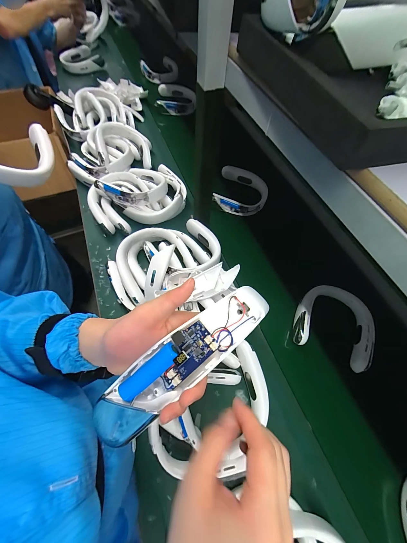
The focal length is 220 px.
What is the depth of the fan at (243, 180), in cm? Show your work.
Opposite edges: (212, 193), (259, 210)
Physical span ≈ 18.8 cm
Span in pixels = √((259 − 212)² + (210 − 193)²) = 50 px
Depth = focal length × physical span / span in pixels = 220 × 18.8 / 50 = 82.7 cm
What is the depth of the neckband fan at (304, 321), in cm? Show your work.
Opposite edges: (296, 308), (374, 346)
Physical span ≈ 23.5 cm
Span in pixels = √((374 − 296)² + (346 − 308)²) = 87 px
Depth = focal length × physical span / span in pixels = 220 × 23.5 / 87 = 59.4 cm
